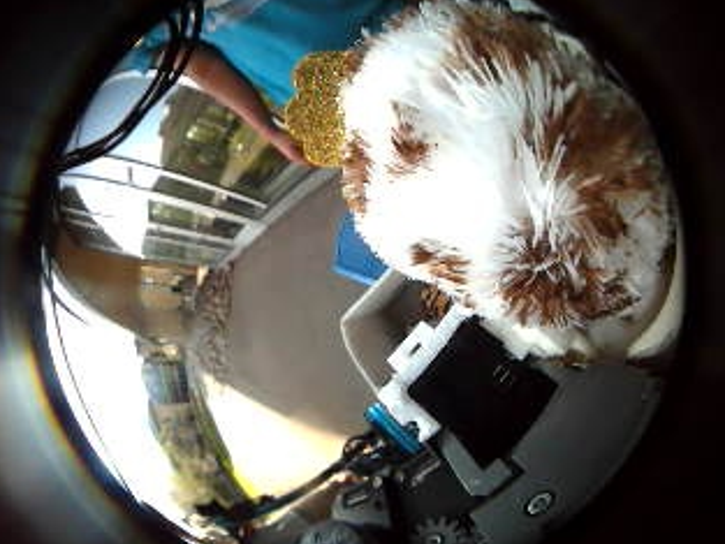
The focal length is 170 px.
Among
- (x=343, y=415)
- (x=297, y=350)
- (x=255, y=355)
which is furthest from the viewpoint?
(x=255, y=355)

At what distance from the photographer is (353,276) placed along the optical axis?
32.93 inches

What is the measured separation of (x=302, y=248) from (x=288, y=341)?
3.524 ft

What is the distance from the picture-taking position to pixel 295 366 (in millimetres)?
1759

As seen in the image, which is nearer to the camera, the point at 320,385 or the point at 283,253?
the point at 320,385

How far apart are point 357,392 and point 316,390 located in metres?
0.544

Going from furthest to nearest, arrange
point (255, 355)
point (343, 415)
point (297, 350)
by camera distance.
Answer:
point (255, 355)
point (297, 350)
point (343, 415)

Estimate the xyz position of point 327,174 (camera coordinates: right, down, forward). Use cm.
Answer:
(-36.5, -101.8, 167.1)

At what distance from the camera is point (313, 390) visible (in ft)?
5.161

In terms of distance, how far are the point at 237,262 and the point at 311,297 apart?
2650mm

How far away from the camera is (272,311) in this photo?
6.957ft

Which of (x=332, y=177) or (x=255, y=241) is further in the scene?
(x=255, y=241)

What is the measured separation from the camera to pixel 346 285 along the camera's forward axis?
1.448 m

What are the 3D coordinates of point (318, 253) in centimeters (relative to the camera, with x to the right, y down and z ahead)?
(-43.1, -18.1, 168.7)

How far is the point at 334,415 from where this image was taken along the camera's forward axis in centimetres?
139.2

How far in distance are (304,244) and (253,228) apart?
4.145 feet

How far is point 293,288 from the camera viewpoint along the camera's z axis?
6.172ft

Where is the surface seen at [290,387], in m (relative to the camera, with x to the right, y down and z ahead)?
(-0.862, 1.400, 1.792)

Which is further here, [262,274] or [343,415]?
[262,274]

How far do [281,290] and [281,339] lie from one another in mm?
596

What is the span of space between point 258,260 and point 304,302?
55.76 inches

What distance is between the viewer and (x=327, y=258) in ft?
5.266

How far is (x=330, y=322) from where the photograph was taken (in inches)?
59.69
